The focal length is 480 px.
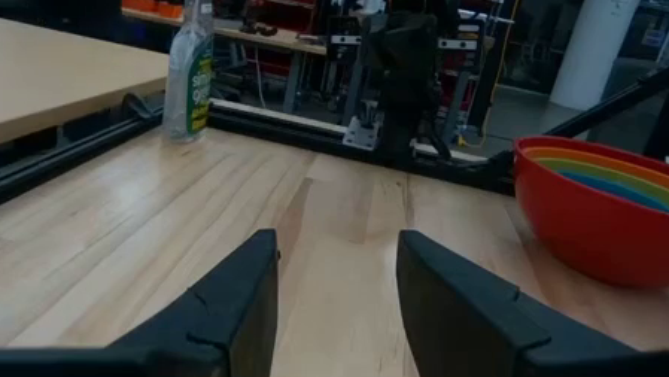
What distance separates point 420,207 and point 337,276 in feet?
0.733

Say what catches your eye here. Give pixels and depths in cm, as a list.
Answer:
- red bowl [631, 210]: 45.8 cm

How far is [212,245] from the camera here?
45.3 centimetres

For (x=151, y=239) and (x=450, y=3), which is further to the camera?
(x=450, y=3)

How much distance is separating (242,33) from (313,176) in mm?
2183

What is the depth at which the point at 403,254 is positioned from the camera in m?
0.103

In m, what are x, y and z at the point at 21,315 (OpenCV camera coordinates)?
(-0.214, 0.087, 0.317)

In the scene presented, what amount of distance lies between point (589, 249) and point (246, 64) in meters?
3.129

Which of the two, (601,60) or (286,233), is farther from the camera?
(601,60)

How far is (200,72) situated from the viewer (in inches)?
26.46

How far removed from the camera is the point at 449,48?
55.9cm

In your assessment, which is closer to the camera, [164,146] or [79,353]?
[79,353]

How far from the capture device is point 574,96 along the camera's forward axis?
15.738 feet

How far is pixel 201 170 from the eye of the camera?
2.009ft

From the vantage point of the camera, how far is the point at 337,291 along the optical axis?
0.423m

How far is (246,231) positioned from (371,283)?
0.450 ft

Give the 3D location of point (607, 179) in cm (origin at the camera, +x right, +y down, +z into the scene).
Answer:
(34.1, -1.2, 62.5)

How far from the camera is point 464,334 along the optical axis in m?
0.076
